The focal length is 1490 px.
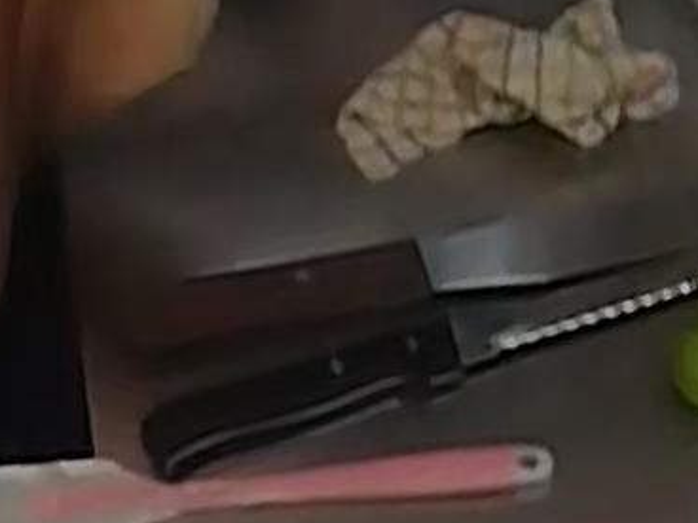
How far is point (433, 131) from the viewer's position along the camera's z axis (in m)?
0.661

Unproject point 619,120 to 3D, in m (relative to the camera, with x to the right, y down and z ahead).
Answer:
(0.120, -0.063, 0.657)

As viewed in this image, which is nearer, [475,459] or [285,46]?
[475,459]

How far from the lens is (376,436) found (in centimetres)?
57.2

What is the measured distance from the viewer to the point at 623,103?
649 mm

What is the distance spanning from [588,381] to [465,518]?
0.267 ft

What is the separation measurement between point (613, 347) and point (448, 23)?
0.570 ft

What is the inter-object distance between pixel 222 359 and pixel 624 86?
0.696ft

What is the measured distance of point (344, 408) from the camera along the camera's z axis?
570mm

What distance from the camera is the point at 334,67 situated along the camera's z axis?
967 mm

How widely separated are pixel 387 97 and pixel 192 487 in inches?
8.51

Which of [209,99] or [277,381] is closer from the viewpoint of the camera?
[277,381]

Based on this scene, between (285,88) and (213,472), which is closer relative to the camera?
(213,472)

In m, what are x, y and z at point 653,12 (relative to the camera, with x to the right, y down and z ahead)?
(0.150, -0.123, 0.728)

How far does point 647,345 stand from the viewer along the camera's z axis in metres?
0.593

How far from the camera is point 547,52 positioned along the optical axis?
25.10 inches

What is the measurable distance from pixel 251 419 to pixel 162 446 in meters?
0.035

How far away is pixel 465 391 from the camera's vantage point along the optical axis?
57.7 centimetres

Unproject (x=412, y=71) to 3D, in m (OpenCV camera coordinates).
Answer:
(0.029, -0.086, 0.668)

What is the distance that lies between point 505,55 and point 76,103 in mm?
193

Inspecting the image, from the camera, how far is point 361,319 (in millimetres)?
604
